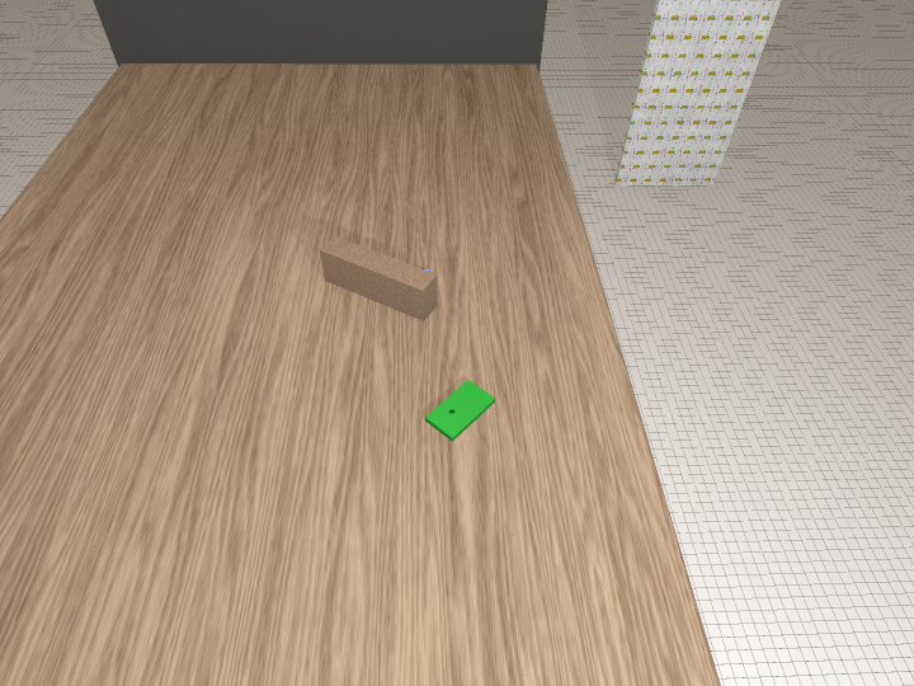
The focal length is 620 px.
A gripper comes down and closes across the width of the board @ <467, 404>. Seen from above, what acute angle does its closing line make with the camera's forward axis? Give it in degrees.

48°

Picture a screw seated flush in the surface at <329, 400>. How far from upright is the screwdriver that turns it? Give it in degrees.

0°

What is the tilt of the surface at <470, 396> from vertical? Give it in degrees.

90°

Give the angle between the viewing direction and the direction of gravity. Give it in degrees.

43°

